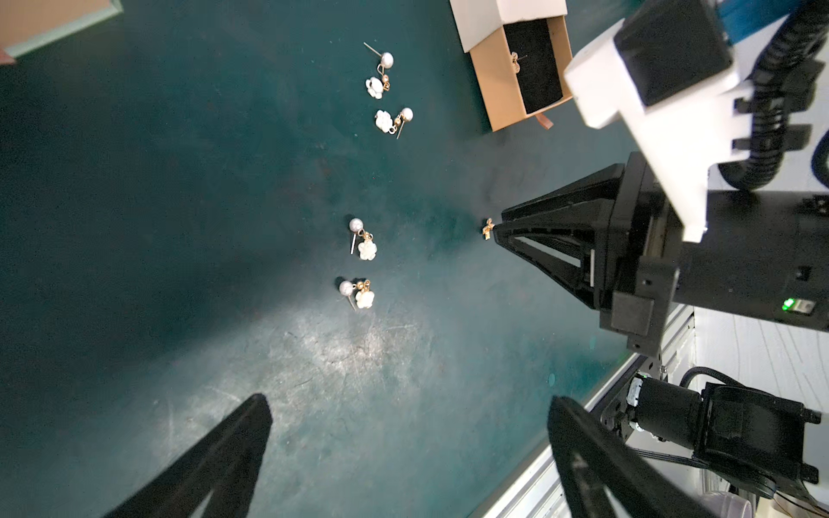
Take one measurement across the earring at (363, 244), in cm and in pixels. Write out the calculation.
True span ≈ 2.1 cm
Endpoints: (362, 221), (364, 259)
Span in pixels = √((364 − 362)² + (259 − 221)²) = 38 px
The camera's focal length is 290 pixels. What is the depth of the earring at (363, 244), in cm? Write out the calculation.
Distance = focal length × true span / span in pixels = 290 × 2.1 / 38 = 16.0 cm
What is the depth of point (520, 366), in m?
0.26
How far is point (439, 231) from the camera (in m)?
0.20
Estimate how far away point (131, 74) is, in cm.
11.5
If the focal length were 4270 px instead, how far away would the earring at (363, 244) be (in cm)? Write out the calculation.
Distance = focal length × true span / span in pixels = 4270 × 2.1 / 38 = 236.0 cm
